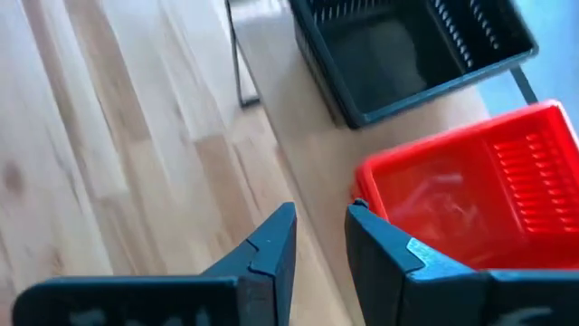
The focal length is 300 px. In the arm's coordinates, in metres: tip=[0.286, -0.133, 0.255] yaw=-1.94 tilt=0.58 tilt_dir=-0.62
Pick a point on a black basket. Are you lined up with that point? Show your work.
Black basket: at (408, 54)
Going straight down, the gripper lands at: (268, 220)
Gap right in the picture ≈ 0.110 m
Gap up in the picture ≈ 0.145 m
Picture right, in the arm's axes = (cos(yaw), sin(yaw)) = (cos(-1.94), sin(-1.94)) = (-0.361, -0.933)
Picture up, in the arm's axes = (-sin(yaw), cos(yaw)) = (0.933, -0.361)
Move = gap right × picture right + gap up × picture up = 0.110 × (-0.361, -0.933) + 0.145 × (0.933, -0.361) = (0.096, -0.155) m
New position = tip + move = (0.286, -0.133) + (0.096, -0.155) = (0.382, -0.288) m
Length of the move = √(0.096² + (-0.155)²) = 0.182 m
Lined up (within 0.02 m)? 0.182 ≥ 0.02, so no
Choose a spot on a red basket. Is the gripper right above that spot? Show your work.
Red basket: at (479, 189)
Going straight down, the gripper lands at: (268, 220)
Gap right in the picture ≈ 0.164 m
Gap up in the picture ≈ 0.024 m
Picture right, in the arm's axes = (cos(yaw), sin(yaw)) = (cos(-1.94), sin(-1.94)) = (-0.361, -0.933)
Picture up, in the arm's axes = (-sin(yaw), cos(yaw)) = (0.933, -0.361)
Move = gap right × picture right + gap up × picture up = 0.164 × (-0.361, -0.933) + 0.024 × (0.933, -0.361) = (-0.037, -0.162) m
New position = tip + move = (0.286, -0.133) + (-0.037, -0.162) = (0.249, -0.295) m
Length of the move = √((-0.037)² + (-0.162)²) = 0.166 m
Lined up (within 0.02 m)? 0.166 ≥ 0.02, so no
